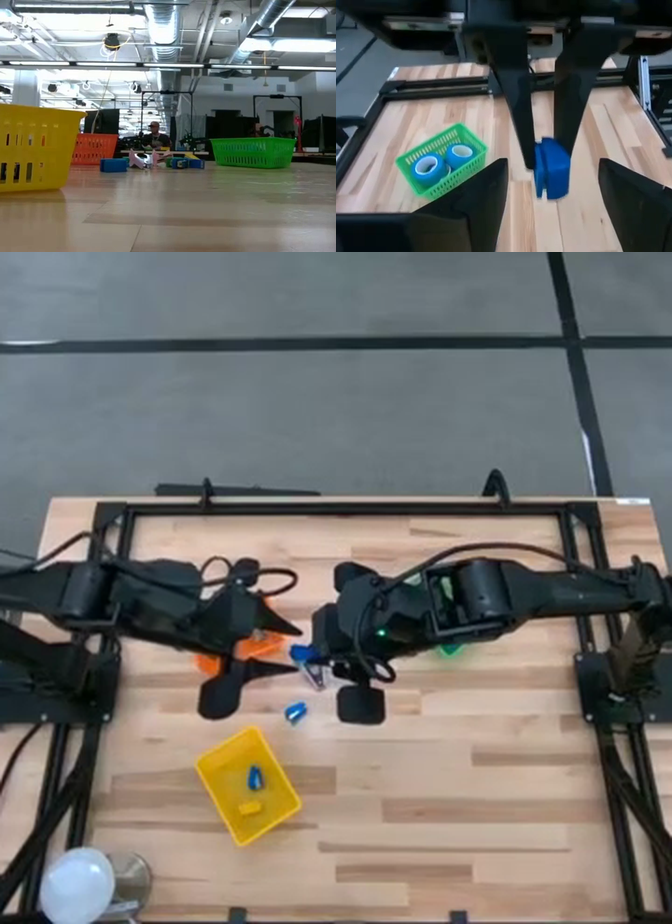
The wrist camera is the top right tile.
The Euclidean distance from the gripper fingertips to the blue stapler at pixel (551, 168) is 0.9 centimetres.
